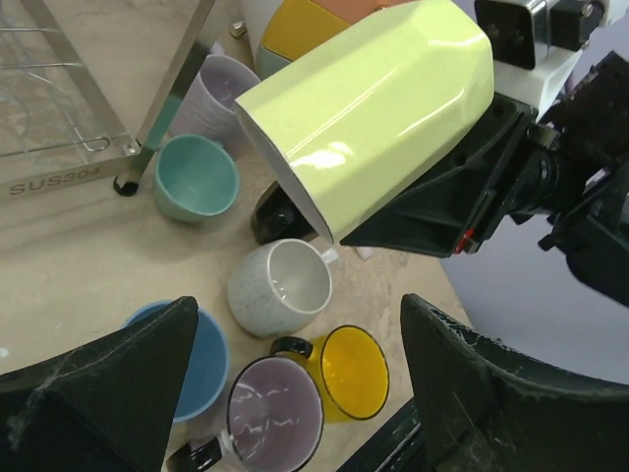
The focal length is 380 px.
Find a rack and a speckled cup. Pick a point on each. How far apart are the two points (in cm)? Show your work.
Rack: pixel (64, 138), depth ~ 37.3 cm
Speckled cup: pixel (269, 284), depth ~ 34.6 cm
Offset in the image plane ~ 25.0 cm
Depth offset = 37.3 - 34.6 = 2.7 cm
Distance = sqrt(offset in the image plane**2 + depth offset**2) = sqrt(25.0**2 + 2.7**2) = 25.1 cm
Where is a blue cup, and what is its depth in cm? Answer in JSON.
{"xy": [208, 366], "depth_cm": 28.4}
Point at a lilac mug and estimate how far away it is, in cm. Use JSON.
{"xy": [262, 425], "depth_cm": 35.7}
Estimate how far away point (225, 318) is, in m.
0.399
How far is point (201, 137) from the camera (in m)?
0.402
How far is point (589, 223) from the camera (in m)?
0.254
